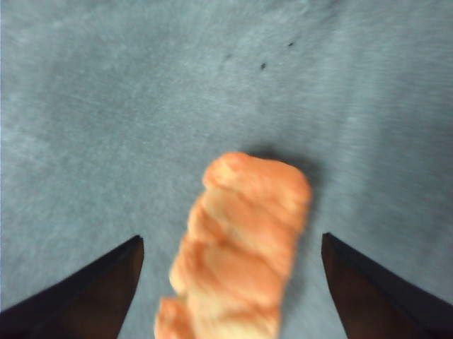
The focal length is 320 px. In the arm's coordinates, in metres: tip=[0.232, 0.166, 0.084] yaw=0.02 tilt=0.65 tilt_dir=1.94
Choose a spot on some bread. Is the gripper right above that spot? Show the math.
Bread: at (237, 244)
Going straight down, the gripper lands at: (248, 245)
Gap right in the picture ~ -0.005 m
Gap up in the picture ~ 0.000 m
Picture right, in the arm's axes = (cos(yaw), sin(yaw)) = (cos(0.02), sin(0.02)) = (1.000, 0.020)
Picture up, in the arm's axes = (-sin(yaw), cos(yaw)) = (-0.020, 1.000)
Move = gap right * picture right + gap up * picture up = -0.005 * (1.000, 0.020) + 0.000 * (-0.020, 1.000) = (-0.005, 0.000) m
New position = tip + move = (0.232, 0.166) + (-0.005, 0.000) = (0.227, 0.166) m
Distance to move = sqrt((-0.005)**2 + 0.000**2) = 0.005 m
Lined up (within 0.02 m)? 0.005 < 0.02, so yes
